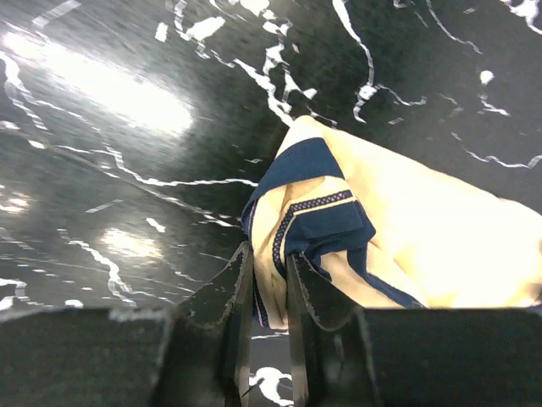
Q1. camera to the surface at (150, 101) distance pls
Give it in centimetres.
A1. 13.1 centimeters

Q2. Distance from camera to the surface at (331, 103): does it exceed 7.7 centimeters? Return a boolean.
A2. true

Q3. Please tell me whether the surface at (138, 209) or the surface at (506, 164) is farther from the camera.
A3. the surface at (506, 164)

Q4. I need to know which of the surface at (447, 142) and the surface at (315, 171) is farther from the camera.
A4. the surface at (447, 142)

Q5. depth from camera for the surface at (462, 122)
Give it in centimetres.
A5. 15.5 centimeters

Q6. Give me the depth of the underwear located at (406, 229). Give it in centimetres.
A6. 15.8 centimeters

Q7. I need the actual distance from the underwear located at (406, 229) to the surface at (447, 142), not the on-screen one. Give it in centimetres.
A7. 4.6 centimeters

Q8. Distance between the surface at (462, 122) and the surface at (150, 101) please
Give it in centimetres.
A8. 14.0 centimeters

